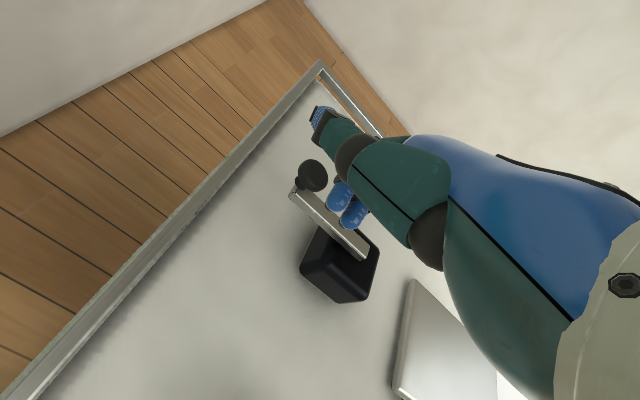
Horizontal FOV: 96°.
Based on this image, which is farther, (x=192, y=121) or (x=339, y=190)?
(x=192, y=121)

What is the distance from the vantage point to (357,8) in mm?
2170

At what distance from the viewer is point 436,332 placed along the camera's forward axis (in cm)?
40.3

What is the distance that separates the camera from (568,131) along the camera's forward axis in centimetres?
224.4

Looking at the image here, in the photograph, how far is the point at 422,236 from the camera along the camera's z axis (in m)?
0.082

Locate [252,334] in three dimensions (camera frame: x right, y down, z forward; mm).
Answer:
(-59, 117, 252)

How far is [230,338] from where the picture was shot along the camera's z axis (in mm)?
239

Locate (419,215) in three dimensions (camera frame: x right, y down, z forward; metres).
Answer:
(0.029, 0.004, 0.084)

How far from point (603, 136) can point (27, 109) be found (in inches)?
130.03

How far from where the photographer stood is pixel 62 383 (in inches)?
6.76

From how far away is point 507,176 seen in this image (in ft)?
0.231

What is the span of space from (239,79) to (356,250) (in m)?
1.539

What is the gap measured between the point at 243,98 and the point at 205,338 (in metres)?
1.496

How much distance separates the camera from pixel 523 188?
0.064 metres

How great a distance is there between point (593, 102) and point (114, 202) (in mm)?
2950

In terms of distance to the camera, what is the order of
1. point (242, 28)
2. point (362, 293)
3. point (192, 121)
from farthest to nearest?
point (242, 28)
point (192, 121)
point (362, 293)

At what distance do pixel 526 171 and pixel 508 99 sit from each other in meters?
2.695

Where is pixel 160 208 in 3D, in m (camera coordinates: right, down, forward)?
(-0.601, 0.032, 1.088)

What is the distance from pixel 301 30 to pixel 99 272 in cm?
198.5

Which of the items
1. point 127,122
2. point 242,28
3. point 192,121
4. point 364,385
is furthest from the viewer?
point 242,28

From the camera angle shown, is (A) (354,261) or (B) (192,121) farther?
(B) (192,121)

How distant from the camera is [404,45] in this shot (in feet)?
7.320

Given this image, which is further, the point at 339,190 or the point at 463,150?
the point at 339,190
